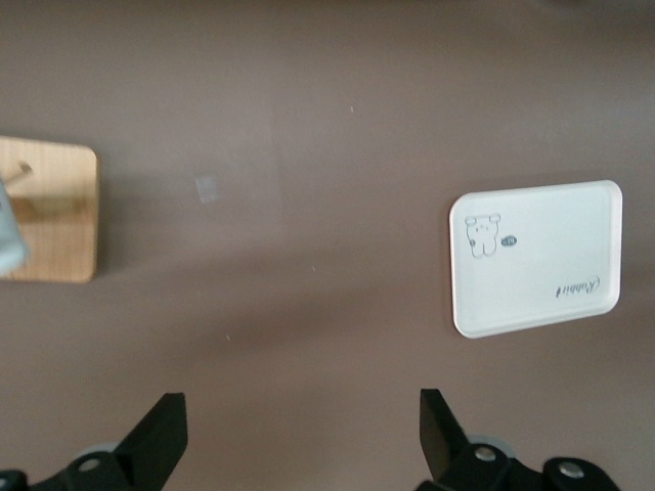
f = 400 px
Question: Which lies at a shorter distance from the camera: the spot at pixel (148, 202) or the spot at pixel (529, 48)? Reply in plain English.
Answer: I'd say the spot at pixel (148, 202).

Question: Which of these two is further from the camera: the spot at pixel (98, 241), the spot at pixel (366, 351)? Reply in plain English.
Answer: That would be the spot at pixel (366, 351).

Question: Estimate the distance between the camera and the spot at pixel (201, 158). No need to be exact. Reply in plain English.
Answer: Roughly 497 mm from the viewpoint.

